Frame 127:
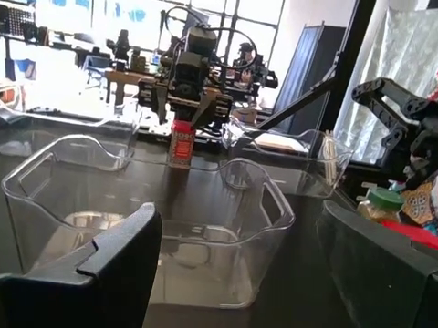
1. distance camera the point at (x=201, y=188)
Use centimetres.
The point at (x=201, y=188) sits about 42.6 centimetres away.
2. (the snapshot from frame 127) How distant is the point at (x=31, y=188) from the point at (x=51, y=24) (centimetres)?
358.8 centimetres or so.
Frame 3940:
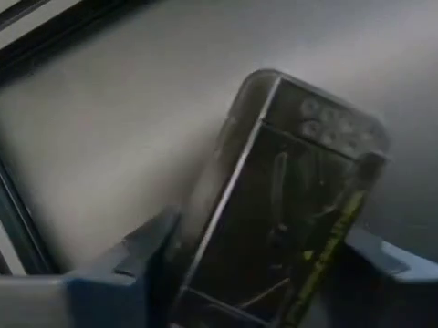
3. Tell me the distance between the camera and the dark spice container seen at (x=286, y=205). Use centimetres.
Somewhere near 6.4 centimetres.
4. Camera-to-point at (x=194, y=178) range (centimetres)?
It's roughly 14.0 centimetres from the lens.
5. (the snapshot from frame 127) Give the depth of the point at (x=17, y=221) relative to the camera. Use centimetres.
Its depth is about 23.3 centimetres.
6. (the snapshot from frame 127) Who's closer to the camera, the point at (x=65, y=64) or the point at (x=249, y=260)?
That's the point at (x=249, y=260).
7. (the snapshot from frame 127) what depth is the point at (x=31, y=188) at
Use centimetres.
The camera is 27.1 centimetres from the point at (x=31, y=188).
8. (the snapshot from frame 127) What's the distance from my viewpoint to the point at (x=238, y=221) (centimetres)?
38.1 centimetres from the camera.
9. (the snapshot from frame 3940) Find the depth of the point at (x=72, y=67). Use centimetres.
About 14.0 centimetres from the camera.
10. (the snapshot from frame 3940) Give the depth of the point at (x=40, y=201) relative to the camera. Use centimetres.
About 14.8 centimetres from the camera.
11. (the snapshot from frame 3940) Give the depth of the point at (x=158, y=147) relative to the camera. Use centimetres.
I'd estimate 14.1 centimetres.
